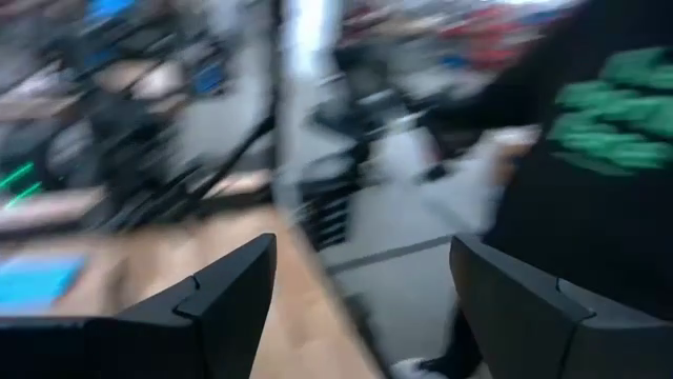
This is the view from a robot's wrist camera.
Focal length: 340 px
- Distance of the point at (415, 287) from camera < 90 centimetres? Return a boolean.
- False
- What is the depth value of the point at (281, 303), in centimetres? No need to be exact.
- 63 centimetres or so.
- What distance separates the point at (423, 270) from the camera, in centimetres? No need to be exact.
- The point at (423, 270) sits about 188 centimetres away.
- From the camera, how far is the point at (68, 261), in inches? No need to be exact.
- Somewhere near 25 inches.
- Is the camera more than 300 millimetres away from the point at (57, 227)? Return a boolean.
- True
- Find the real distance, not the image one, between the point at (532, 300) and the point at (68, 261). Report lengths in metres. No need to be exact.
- I get 0.80 metres.
